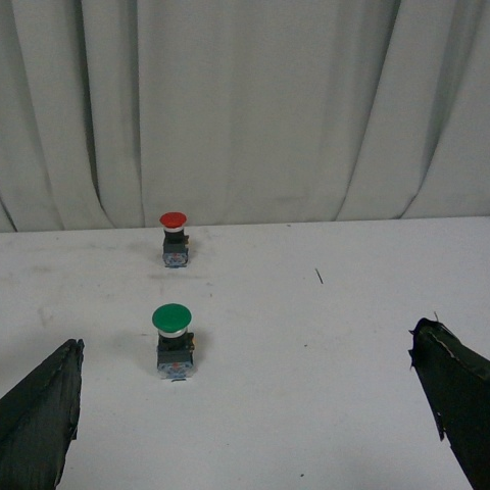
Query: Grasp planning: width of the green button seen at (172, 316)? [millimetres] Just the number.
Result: 36
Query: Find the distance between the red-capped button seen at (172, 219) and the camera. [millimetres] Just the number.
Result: 575
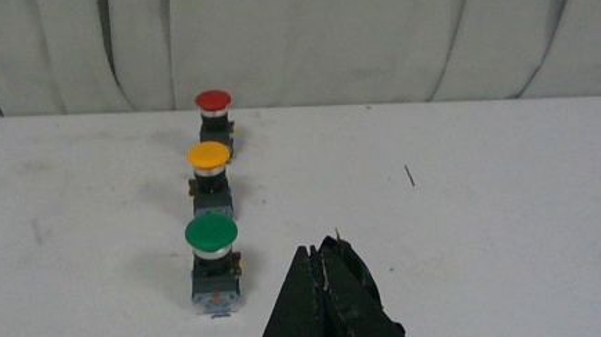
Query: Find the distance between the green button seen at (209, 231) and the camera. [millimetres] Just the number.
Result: 395
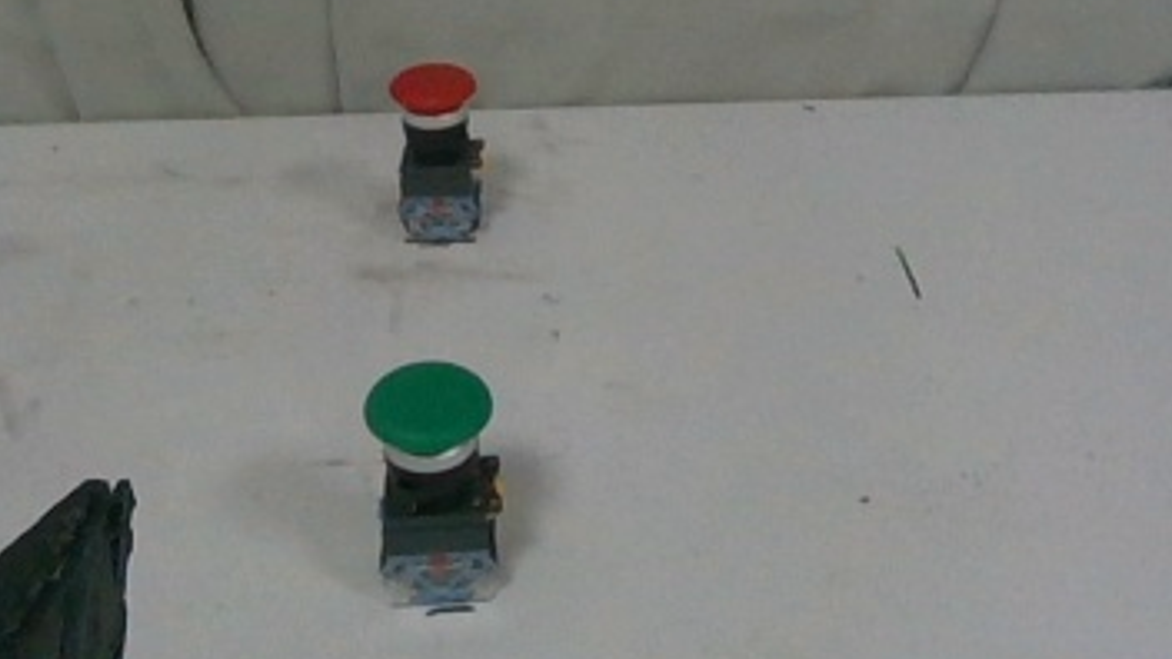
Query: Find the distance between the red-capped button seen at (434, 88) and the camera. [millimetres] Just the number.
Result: 576
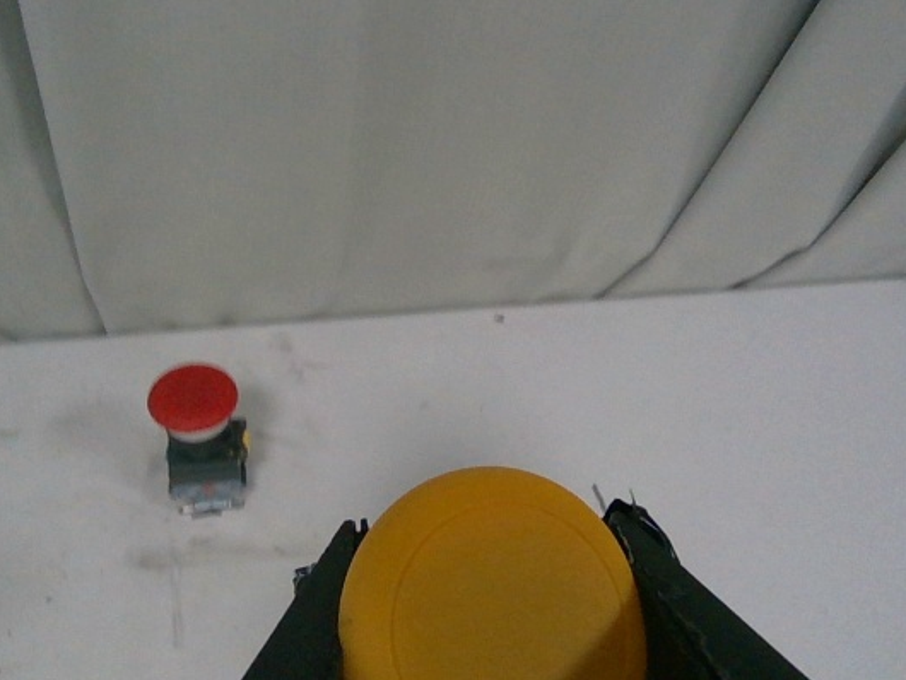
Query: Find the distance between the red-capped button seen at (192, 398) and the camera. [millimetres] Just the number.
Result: 295
